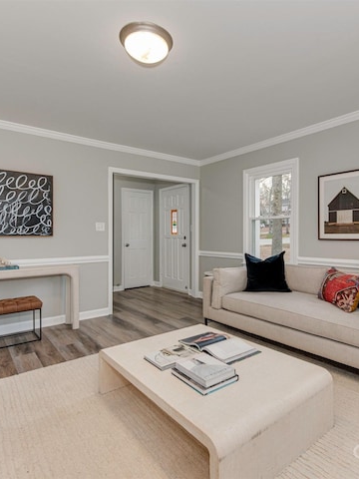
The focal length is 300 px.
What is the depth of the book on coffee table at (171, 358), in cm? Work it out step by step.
Opposite edges: (150, 364), (195, 348)
Physical span ≈ 29.8 cm
Apparent span = sqrt((195 - 150)^2 + (364 - 348)^2) = 48 px
Depth = focal length * physical span / apparent span = 300 * 29.8 / 48 = 186.2 cm
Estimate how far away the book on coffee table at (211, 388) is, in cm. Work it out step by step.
Opposite edges: (171, 373), (238, 380)
Physical span ≈ 35.6 cm
Apparent span = sqrt((238 - 171)^2 + (380 - 373)^2) = 67 px
Depth = focal length * physical span / apparent span = 300 * 35.6 / 67 = 159.4 cm
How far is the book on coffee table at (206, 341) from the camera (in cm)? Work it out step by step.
Opposite edges: (179, 341), (227, 336)
Physical span ≈ 34.2 cm
Apparent span = sqrt((227 - 179)^2 + (341 - 336)^2) = 48 px
Depth = focal length * physical span / apparent span = 300 * 34.2 / 48 = 213.8 cm
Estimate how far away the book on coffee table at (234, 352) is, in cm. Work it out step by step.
Opposite edges: (202, 348), (259, 351)
Physical span ≈ 37.1 cm
Apparent span = sqrt((259 - 202)^2 + (351 - 348)^2) = 57 px
Depth = focal length * physical span / apparent span = 300 * 37.1 / 57 = 195.3 cm
